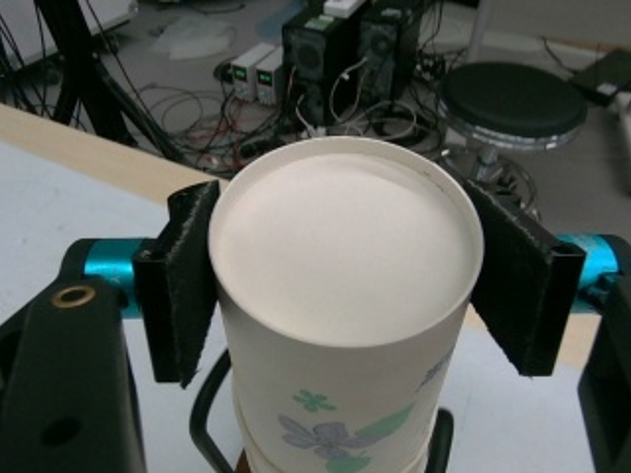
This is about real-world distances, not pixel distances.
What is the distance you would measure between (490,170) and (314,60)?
70.4 cm

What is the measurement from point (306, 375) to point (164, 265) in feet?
0.109

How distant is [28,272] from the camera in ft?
1.166

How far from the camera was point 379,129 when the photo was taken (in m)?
1.633

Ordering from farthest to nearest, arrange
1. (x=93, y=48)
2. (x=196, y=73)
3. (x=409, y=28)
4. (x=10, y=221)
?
(x=196, y=73)
(x=409, y=28)
(x=93, y=48)
(x=10, y=221)

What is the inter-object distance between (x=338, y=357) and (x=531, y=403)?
0.849 feet

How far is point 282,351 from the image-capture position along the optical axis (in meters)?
0.079

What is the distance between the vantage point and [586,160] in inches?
58.33

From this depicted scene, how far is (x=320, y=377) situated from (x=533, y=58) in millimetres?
2259

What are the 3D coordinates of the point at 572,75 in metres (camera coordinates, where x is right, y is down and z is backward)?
(1.109, -0.694, -1.861)

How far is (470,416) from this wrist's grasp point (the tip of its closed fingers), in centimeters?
21.5

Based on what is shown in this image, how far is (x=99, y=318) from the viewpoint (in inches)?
2.50

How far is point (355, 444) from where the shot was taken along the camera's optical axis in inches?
3.81

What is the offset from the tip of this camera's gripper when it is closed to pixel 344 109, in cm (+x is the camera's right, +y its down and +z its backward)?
(10.5, -50.4, -156.7)

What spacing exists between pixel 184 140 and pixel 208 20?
1155mm

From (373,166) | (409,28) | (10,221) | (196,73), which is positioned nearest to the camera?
(373,166)

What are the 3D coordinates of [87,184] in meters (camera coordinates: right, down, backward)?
(-0.232, -0.053, -0.430)

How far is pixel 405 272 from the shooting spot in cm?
8.5

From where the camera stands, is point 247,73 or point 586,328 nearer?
point 586,328

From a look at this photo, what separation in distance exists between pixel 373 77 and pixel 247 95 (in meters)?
0.516

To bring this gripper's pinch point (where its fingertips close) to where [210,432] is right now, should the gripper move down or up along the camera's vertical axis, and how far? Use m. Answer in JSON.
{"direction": "down", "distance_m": 0.117}

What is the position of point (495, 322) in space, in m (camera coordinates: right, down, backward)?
(0.038, 0.018, -0.092)

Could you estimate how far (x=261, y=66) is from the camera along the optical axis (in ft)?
5.495

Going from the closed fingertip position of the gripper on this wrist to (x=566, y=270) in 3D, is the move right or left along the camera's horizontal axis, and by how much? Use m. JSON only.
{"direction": "right", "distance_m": 0.037}

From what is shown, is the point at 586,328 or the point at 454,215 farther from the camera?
the point at 586,328

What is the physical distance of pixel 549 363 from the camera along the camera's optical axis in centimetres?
8.3

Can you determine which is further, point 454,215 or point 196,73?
point 196,73
